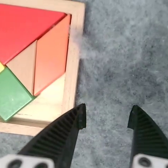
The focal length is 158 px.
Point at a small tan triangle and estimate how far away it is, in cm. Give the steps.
Position in the image: (23, 68)
Endpoints: (6, 65), (34, 67)
Size in pixels = √((34 - 6)² + (67 - 65)²) = 28 px
Physical size ≈ 2.6 cm
Depth = focal length × physical size / size in pixels = 158 × 2.6 / 28 = 14.7 cm
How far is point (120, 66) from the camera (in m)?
0.151
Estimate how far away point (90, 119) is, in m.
0.160
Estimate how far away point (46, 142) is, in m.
0.087
